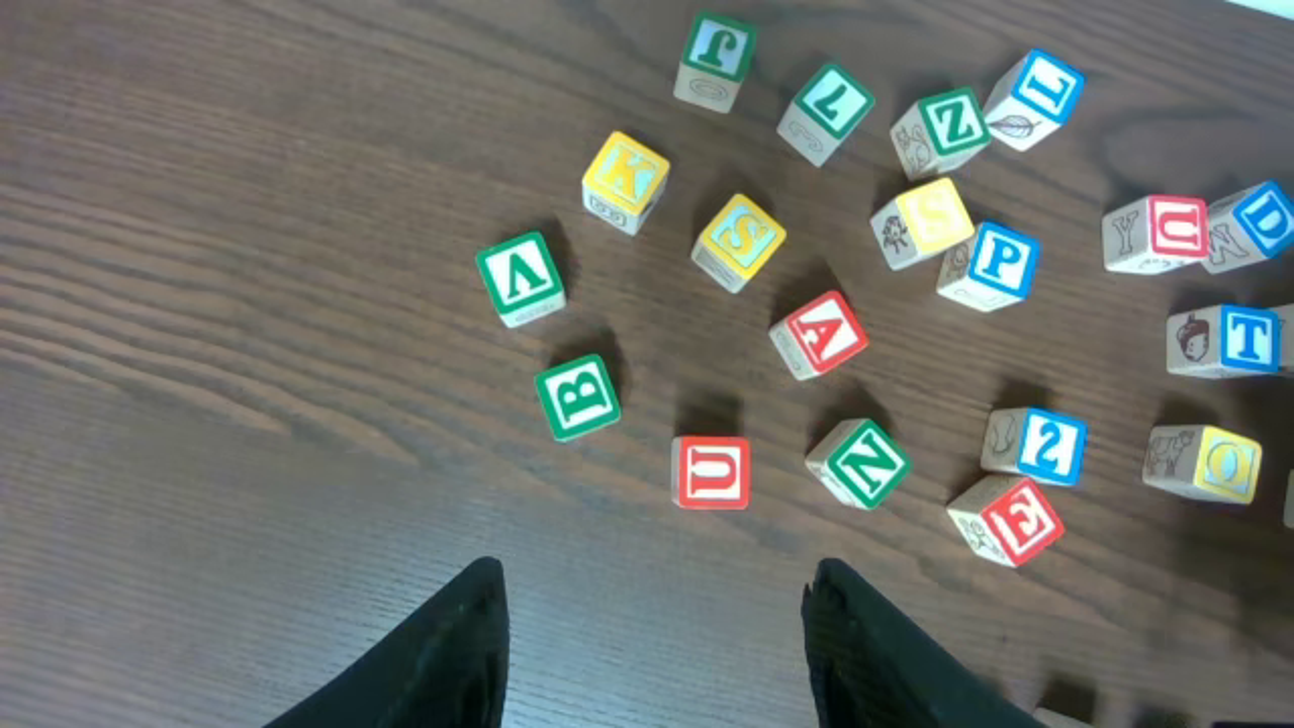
Prompt: After a quarter turn clockwise, is the pale block located at (x=1036, y=94) below or above the yellow block located at (x=743, y=235)?
Options: above | below
Response: below

Prompt: Working up from the photo's lower edge, would the yellow block located at (x=743, y=235) be met later than the pale block located at (x=1036, y=94)?
Options: yes | no
Response: no

Prompt: With a horizontal ruler's zero at the left edge of the photo, which has the larger reading, the yellow block located at (x=743, y=235) or the pale block located at (x=1036, y=94)?
Options: the yellow block | the pale block
Response: the pale block

